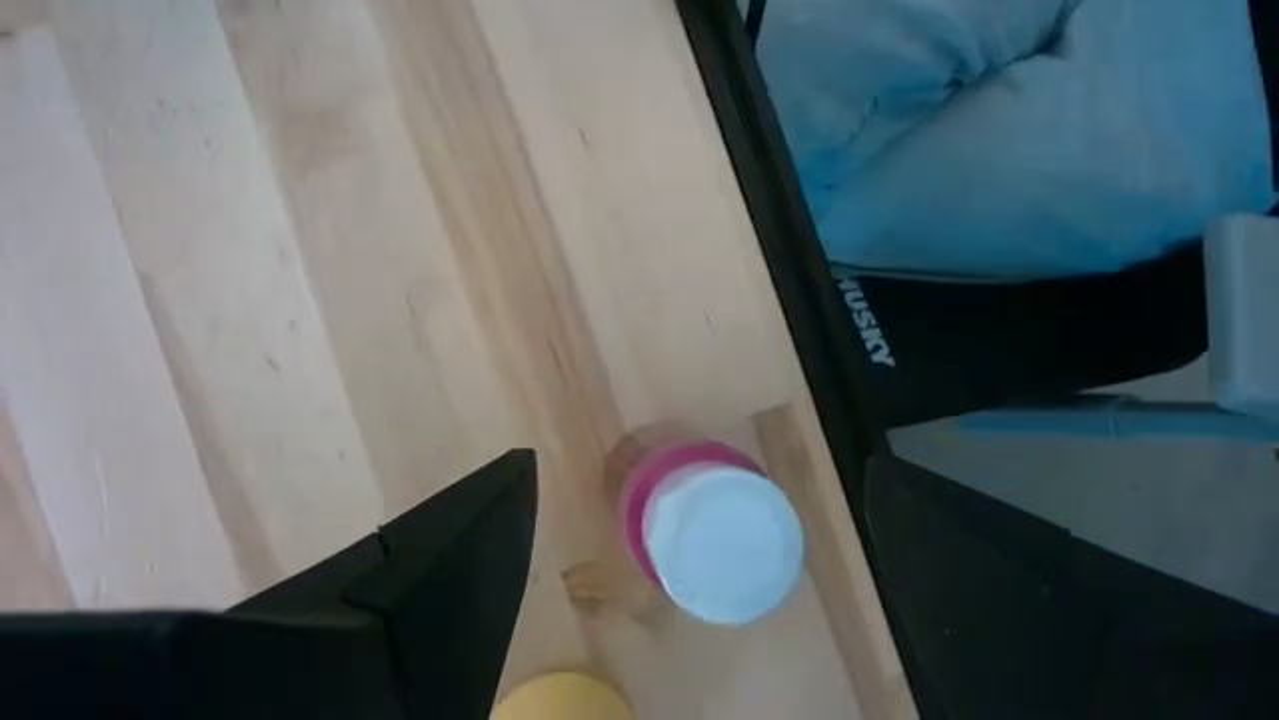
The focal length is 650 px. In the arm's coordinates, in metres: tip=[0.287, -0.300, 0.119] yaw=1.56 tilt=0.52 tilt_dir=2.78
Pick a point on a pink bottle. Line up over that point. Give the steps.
Pink bottle: pixel (700, 529)
Spot straight below the gripper: (691, 477)
Gap right in the picture ≈ 0.000 m
Gap up in the picture ≈ -0.009 m
Picture right, in the arm's axes = (cos(yaw), sin(yaw)) = (cos(1.56), sin(1.56)) = (0.011, 1.000)
Picture up, in the arm's axes = (-sin(yaw), cos(yaw)) = (-1.000, 0.011)
Move = gap right × picture right + gap up × picture up = 0.000 × (0.011, 1.000) + (-0.009) × (-1.000, 0.011) = (0.009, 0.000) m
Goal = tip + move = (0.287, -0.300) + (0.009, 0.000) = (0.296, -0.300) m
Length of the move = √(0.009² + 0.000²) = 0.009 m
Lined up before moving (within 0.02 m)? 0.009 < 0.02, so yes
